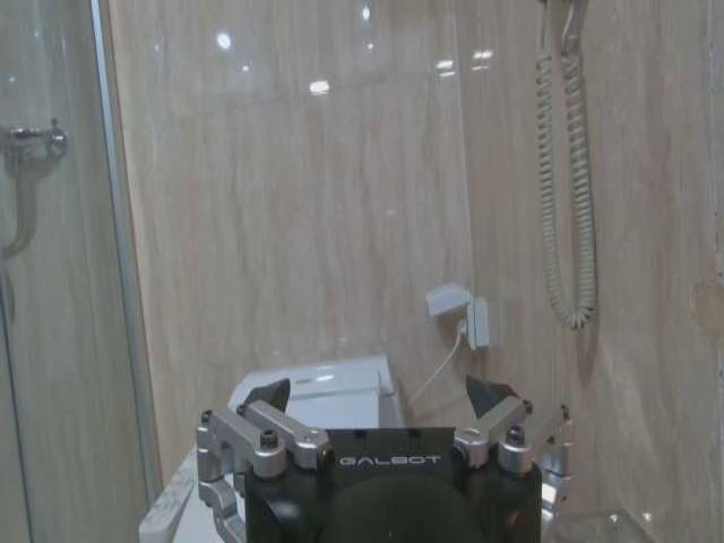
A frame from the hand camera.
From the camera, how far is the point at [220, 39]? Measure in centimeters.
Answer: It's about 103.3 cm away.
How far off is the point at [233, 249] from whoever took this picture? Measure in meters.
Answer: The point at [233, 249] sits about 1.060 m away.
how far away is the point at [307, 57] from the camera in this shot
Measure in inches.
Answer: Close to 40.2 in.
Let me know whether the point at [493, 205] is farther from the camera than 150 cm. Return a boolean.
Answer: False
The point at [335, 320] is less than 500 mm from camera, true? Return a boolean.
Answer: False
